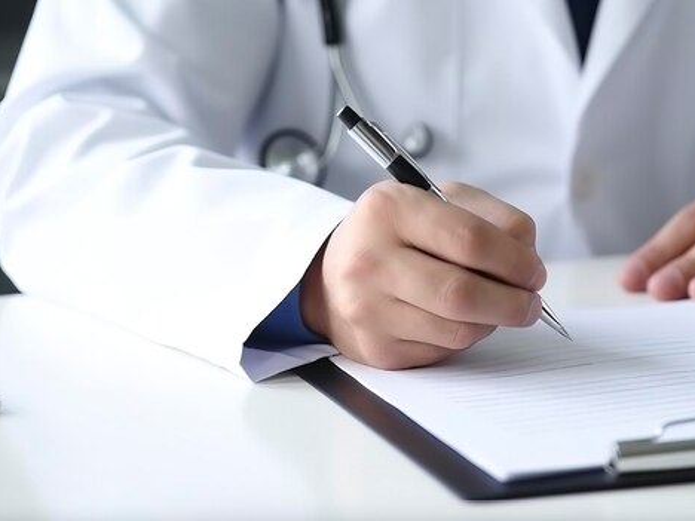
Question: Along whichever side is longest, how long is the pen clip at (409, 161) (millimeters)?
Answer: 47 millimeters

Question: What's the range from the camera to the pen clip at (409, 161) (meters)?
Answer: 0.912 meters

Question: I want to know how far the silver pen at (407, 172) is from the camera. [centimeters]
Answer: 91.5 centimeters

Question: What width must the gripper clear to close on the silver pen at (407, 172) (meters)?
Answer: 0.010 meters

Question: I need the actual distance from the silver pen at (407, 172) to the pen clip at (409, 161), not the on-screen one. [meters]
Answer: 0.006 meters

